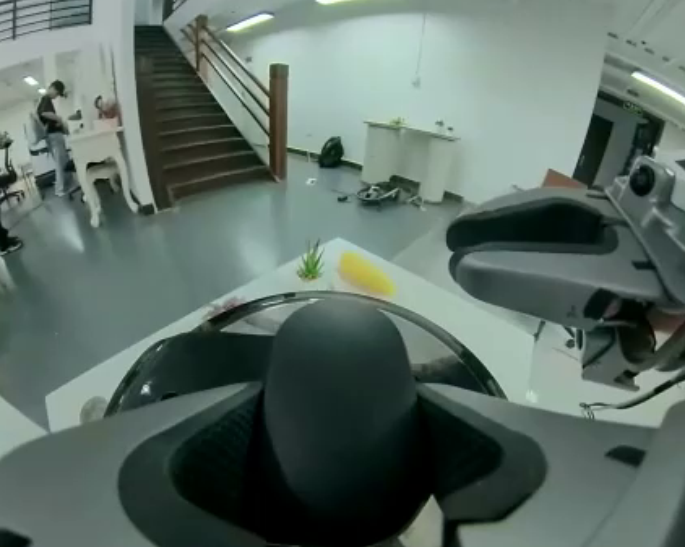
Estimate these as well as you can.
Is the black lid knob @ (340, 372) more than 0.2 m from where the picture was taken? Write 1 for yes and 0 for no. 0
What's the depth of the spot at pixel (354, 43) in this frame in m? 2.52 m
For the spot at pixel (504, 177) and the spot at pixel (322, 226), whose distance to the camera is larger? The spot at pixel (504, 177)
For this image, determine the depth of the spot at pixel (416, 171). In m, please. 2.93 m
What's the z-distance of the spot at pixel (469, 99) from the camera in m? 2.14 m
How far does the spot at pixel (122, 202) lie from the point of view of this shot in m? 1.93 m
What is the depth value of the spot at pixel (504, 93) in m? 1.91 m
Work out how far the spot at pixel (504, 93) is from the black lid knob @ (340, 372). In m, please. 3.11 m
